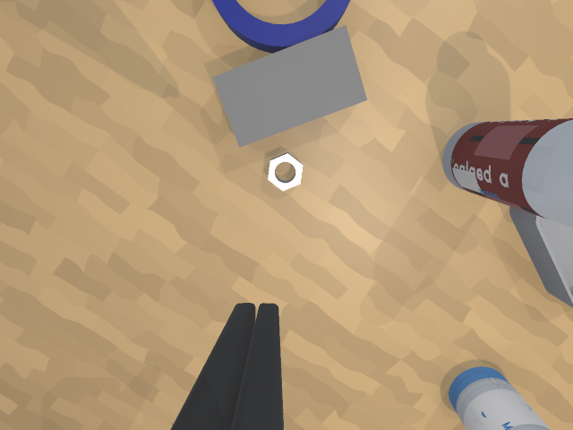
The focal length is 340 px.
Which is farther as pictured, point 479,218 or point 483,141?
point 479,218

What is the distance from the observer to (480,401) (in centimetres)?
29.1

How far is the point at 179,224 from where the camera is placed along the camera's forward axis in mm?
287

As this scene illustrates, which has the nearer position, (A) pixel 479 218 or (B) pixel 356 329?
(A) pixel 479 218

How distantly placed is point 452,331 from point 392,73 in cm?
23.4

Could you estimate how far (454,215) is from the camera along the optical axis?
286 mm

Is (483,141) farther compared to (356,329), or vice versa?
(356,329)

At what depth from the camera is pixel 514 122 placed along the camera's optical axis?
0.707 ft

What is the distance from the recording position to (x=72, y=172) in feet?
0.91

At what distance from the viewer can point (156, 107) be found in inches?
10.40

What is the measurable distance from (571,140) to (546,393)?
0.29 metres

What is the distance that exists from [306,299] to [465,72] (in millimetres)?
224

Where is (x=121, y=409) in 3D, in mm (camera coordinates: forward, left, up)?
(334, 163, -192)

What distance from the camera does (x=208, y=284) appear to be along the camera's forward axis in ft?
0.99

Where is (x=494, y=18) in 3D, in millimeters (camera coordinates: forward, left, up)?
(249, -153, 144)

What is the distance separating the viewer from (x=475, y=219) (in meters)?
0.29

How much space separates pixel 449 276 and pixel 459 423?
0.16 metres
